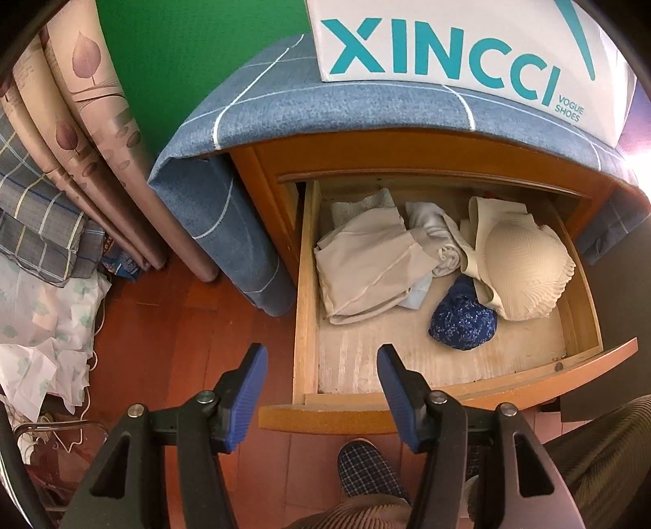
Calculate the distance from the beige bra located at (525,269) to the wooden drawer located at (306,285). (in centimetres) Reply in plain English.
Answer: Roughly 23.3cm in a straight line.
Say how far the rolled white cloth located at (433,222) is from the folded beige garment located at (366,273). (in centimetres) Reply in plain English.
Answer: ~10.8cm
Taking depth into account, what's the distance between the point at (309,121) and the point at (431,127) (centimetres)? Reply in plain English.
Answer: They're about 5.7cm apart.
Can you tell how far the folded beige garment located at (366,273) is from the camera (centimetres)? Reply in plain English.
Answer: Roughly 23.3cm from the viewpoint.
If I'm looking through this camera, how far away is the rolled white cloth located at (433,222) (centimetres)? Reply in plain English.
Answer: Around 26.2cm.
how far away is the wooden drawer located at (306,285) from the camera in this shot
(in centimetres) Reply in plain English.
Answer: 23.3cm from the camera.
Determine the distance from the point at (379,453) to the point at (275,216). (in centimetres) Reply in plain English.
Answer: My estimate is 44.4cm.
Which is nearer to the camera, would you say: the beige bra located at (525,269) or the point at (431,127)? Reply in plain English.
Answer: It's the point at (431,127).
